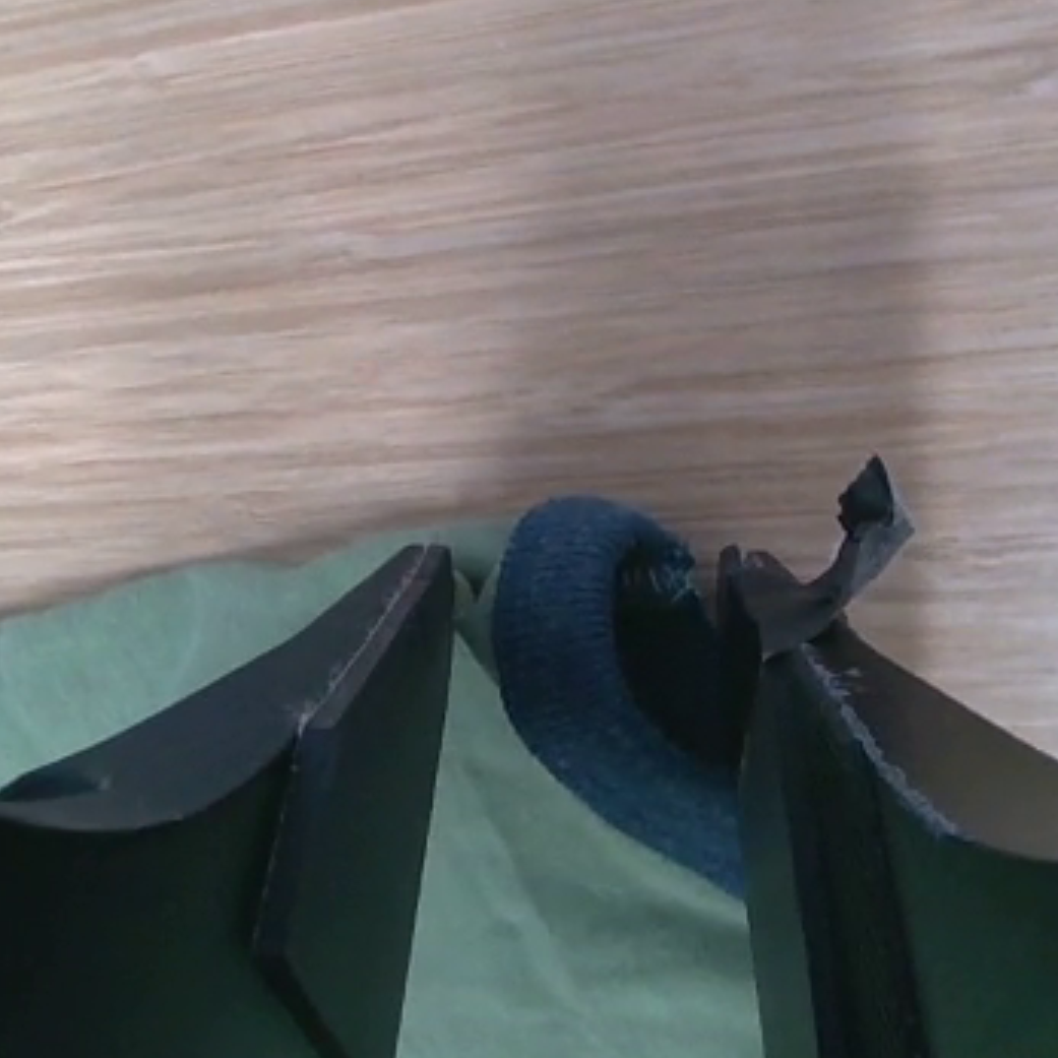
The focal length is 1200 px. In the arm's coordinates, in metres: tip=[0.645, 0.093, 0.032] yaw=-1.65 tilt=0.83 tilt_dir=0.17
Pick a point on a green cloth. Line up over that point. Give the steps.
Green cloth: at (580, 1025)
Going straight down, the gripper lands at: (579, 575)
Gap right in the picture ≈ -0.003 m
Gap up in the picture ≈ -0.066 m
Picture right, in the arm's axes = (cos(yaw), sin(yaw)) = (cos(-1.65), sin(-1.65)) = (-0.079, -0.997)
Picture up, in the arm's axes = (-sin(yaw), cos(yaw)) = (0.997, -0.079)
Move = gap right * picture right + gap up * picture up = -0.003 * (-0.079, -0.997) + (-0.066) * (0.997, -0.079) = (-0.066, 0.008) m
New position = tip + move = (0.645, 0.093) + (-0.066, 0.008) = (0.579, 0.101) m
Length of the move = sqrt((-0.066)^2 + 0.008^2) = 0.066 m
Lined up before the move (within 0.02 m)? 0.066 >= 0.02, so no
